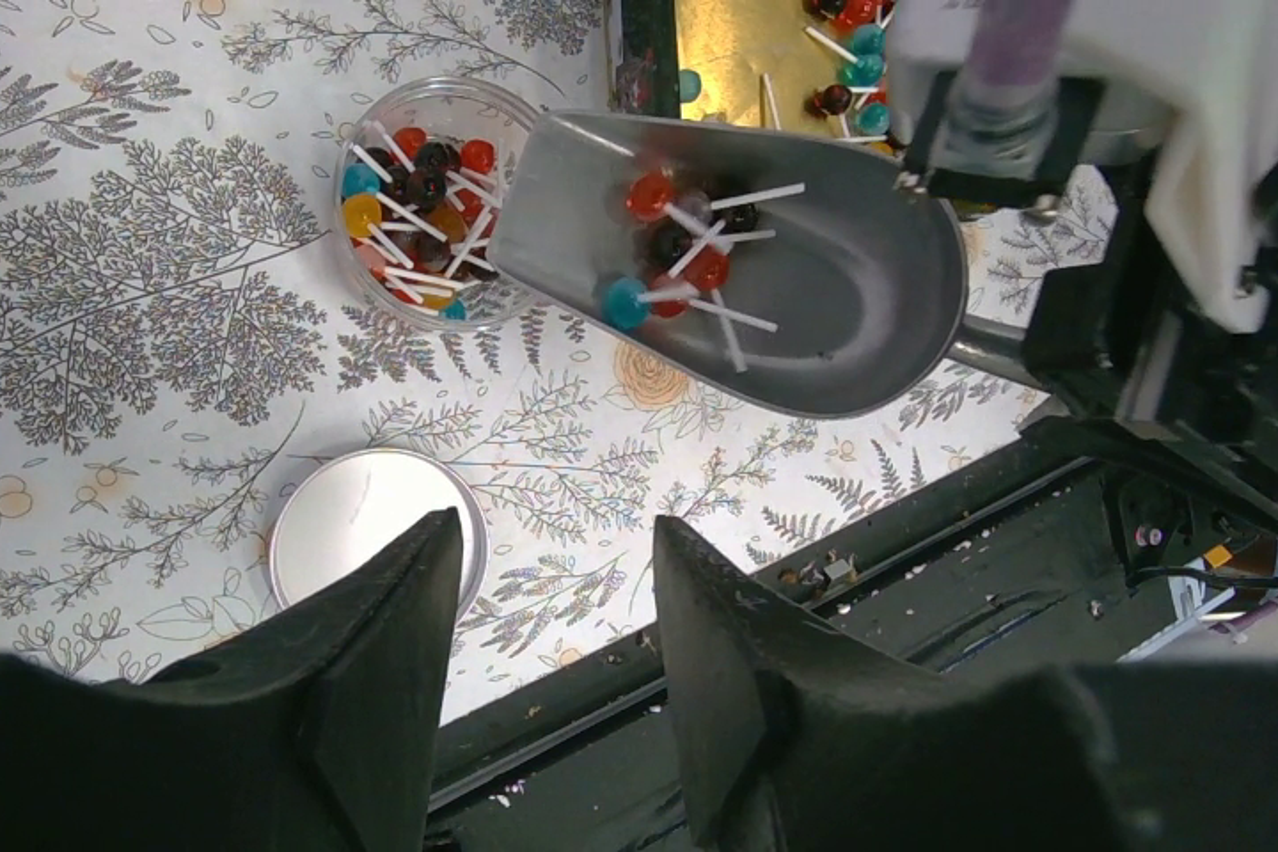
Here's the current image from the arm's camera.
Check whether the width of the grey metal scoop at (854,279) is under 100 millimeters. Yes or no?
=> yes
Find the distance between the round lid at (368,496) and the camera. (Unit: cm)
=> 30.7 centimeters
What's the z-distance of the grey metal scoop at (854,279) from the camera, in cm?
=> 24.8 centimeters
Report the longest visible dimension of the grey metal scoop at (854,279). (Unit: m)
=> 0.139 meters
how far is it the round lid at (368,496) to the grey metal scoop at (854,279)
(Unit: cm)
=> 19.8 centimeters
